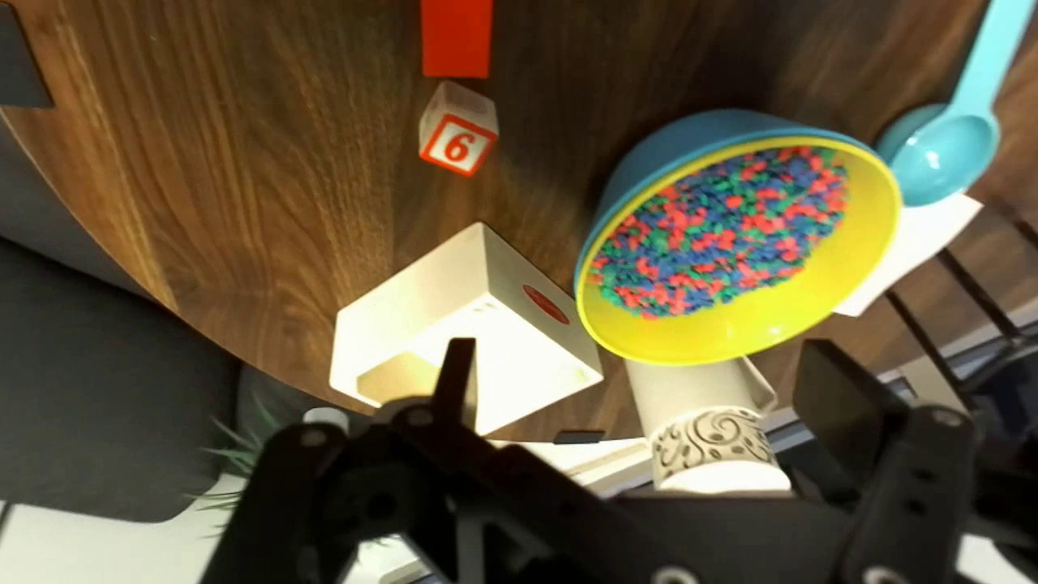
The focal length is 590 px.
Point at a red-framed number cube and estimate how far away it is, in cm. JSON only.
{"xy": [459, 118], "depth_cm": 28.0}
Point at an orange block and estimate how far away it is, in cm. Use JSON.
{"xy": [466, 53], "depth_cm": 28.9}
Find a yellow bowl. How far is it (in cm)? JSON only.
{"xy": [733, 329], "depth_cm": 40.2}
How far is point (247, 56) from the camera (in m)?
0.278
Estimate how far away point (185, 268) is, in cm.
37.9
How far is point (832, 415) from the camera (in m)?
0.141
